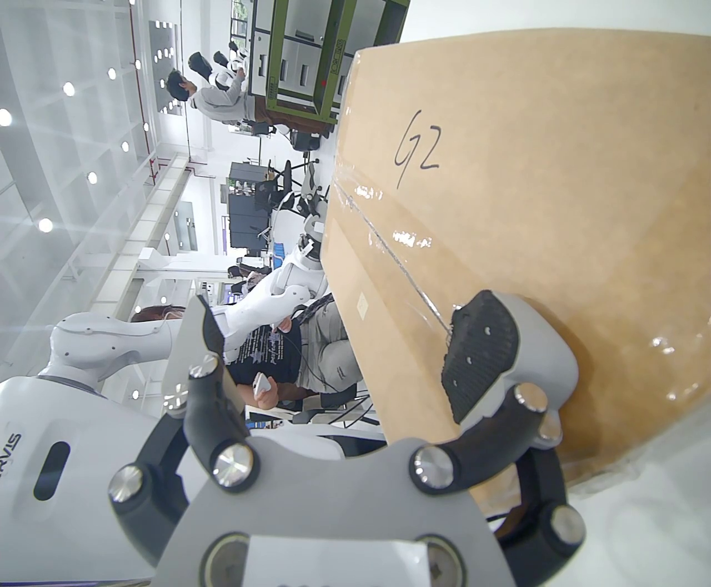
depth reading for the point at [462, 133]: 12 centimetres.
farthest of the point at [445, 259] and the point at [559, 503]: The point at [445, 259].
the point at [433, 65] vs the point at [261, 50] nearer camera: The point at [433, 65].
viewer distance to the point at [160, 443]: 7 centimetres.
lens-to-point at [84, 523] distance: 29 centimetres.
